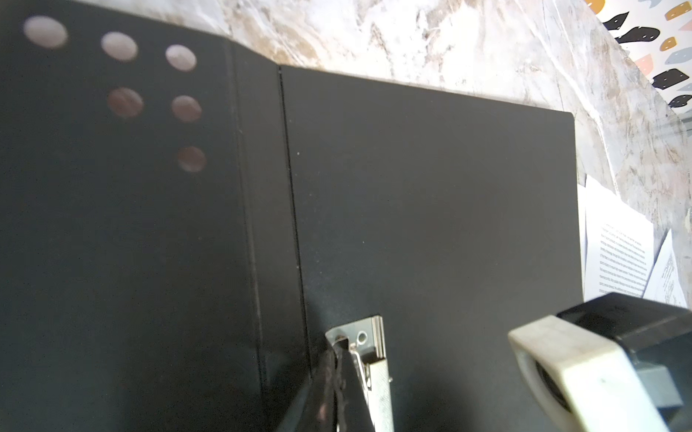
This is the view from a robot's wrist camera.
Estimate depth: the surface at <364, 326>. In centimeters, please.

10.6 cm

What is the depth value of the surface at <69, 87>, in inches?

2.6 in

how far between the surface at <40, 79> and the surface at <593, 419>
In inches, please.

6.9 in

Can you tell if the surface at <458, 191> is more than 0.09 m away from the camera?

yes

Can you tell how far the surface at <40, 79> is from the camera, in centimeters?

6.3 cm

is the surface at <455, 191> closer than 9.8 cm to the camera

no

